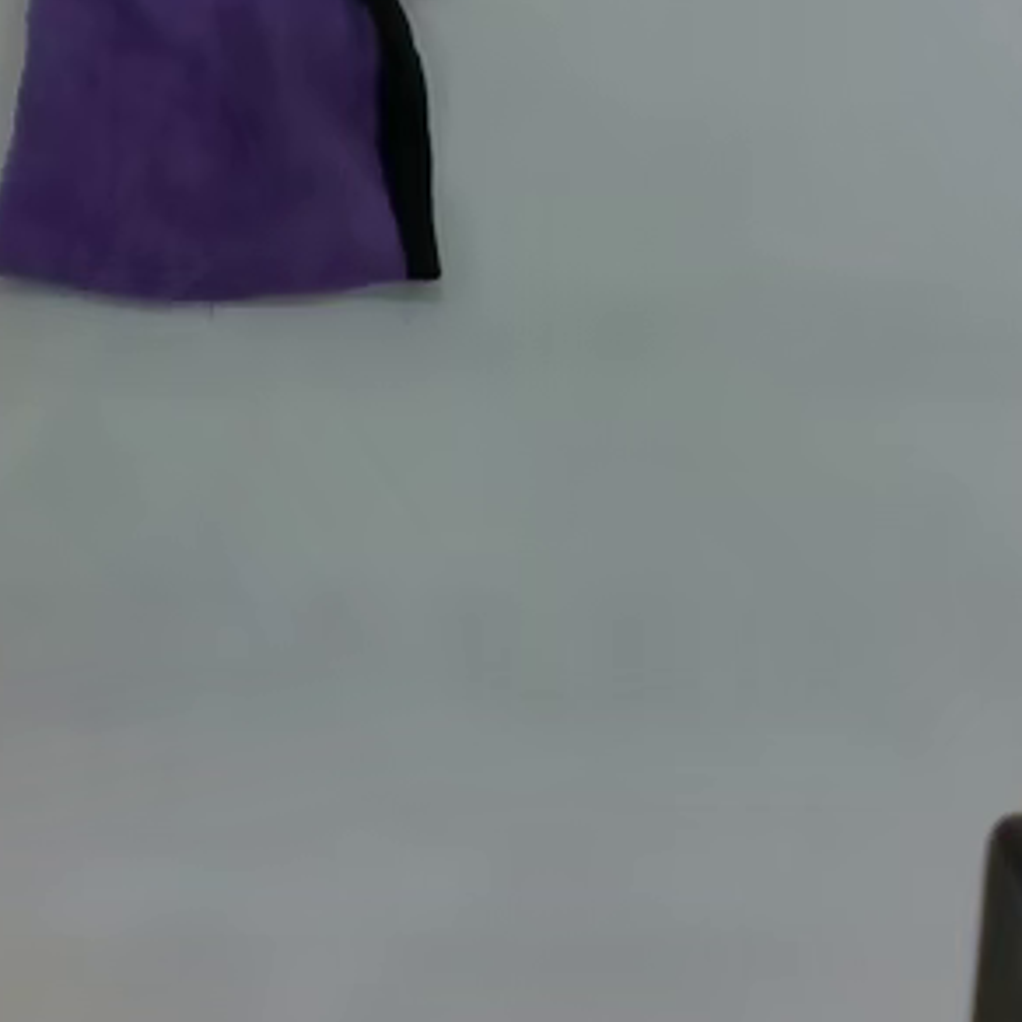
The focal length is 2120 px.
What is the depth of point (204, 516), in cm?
52.4
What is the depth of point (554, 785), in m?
0.489
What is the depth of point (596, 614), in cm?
51.1
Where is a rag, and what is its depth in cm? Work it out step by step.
Pixel: (211, 103)
Edge pixels: (25, 57), (430, 120)
Size in the image = sqrt((430 - 25)**2 + (120 - 57)**2) = 410 px
Physical size ~ 11.2 cm
Depth = focal length * physical size / size in the image = 2120 * 11.2 / 410 = 57.9 cm
